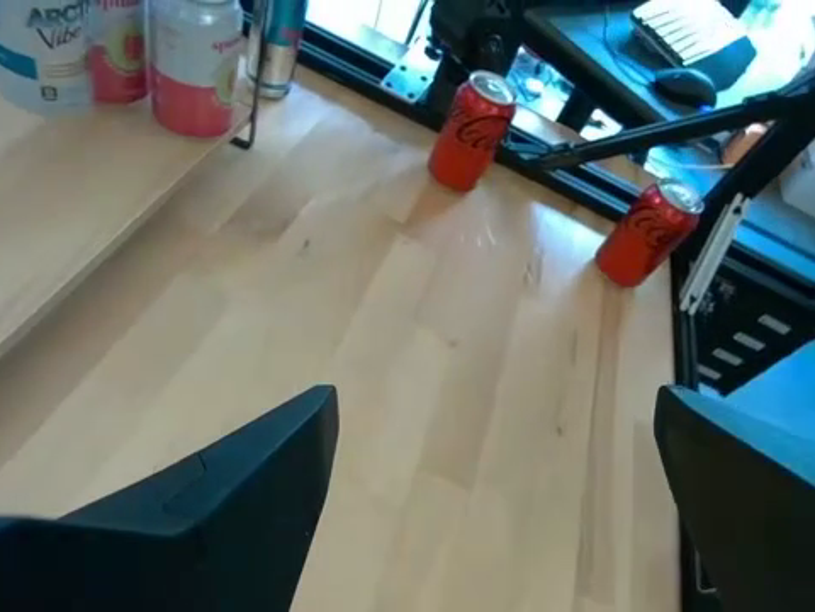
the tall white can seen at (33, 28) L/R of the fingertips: left
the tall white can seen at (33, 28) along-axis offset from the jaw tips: 316 mm
